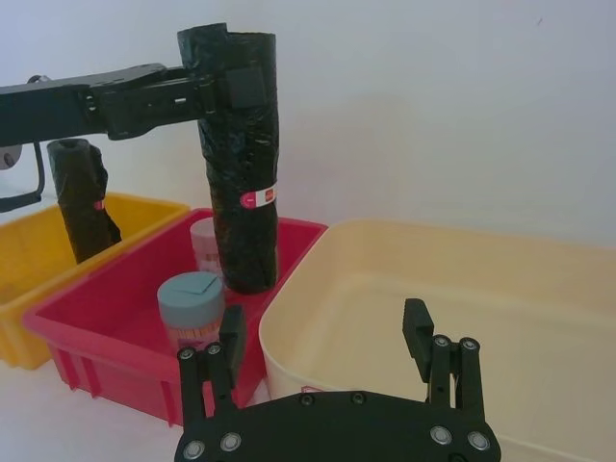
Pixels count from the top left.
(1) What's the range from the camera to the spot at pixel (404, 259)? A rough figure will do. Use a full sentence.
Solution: The distance from the camera to the spot at pixel (404, 259) is 43 cm.
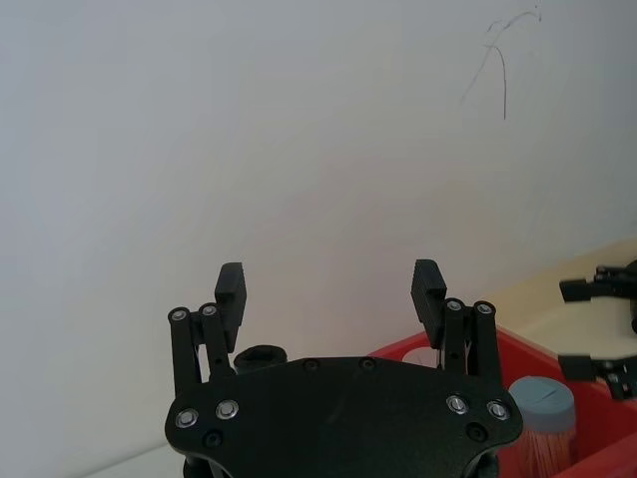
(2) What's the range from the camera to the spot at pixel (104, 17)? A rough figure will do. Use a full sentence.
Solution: The distance from the camera to the spot at pixel (104, 17) is 38 cm.
